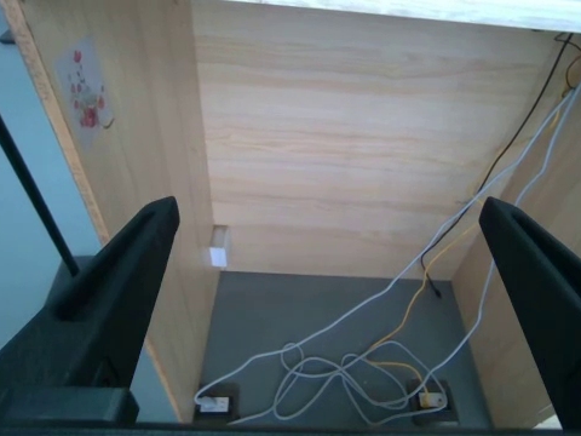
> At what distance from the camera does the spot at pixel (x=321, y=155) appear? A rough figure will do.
Close to 96 cm.
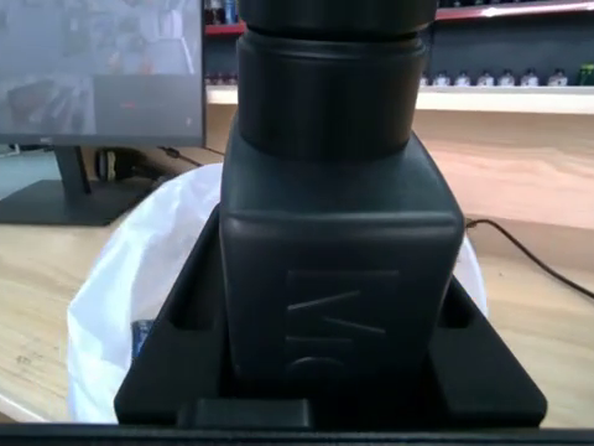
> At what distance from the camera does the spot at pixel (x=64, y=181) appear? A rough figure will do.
Close to 65 cm.
